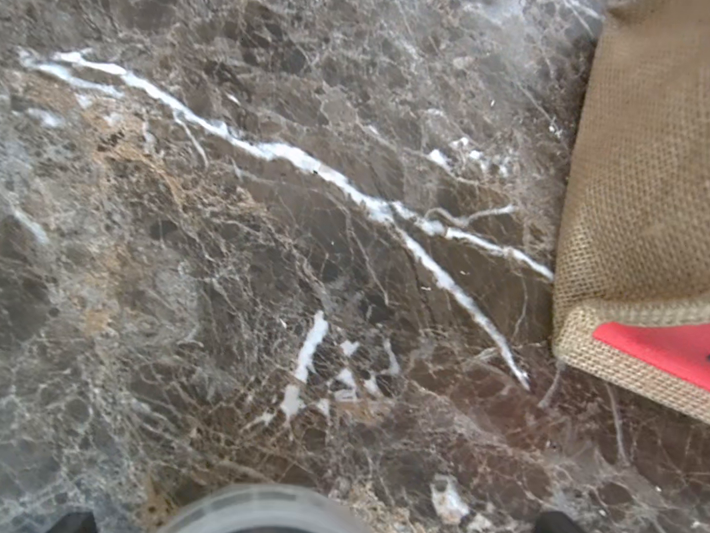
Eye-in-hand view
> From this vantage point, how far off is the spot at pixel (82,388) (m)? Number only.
0.141
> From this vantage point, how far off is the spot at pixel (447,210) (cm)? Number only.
20.4
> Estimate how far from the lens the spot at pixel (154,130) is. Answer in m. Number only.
0.175
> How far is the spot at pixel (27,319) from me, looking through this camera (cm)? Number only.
14.2
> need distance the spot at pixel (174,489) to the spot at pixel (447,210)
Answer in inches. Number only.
5.9
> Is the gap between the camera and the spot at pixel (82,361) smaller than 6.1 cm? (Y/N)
N
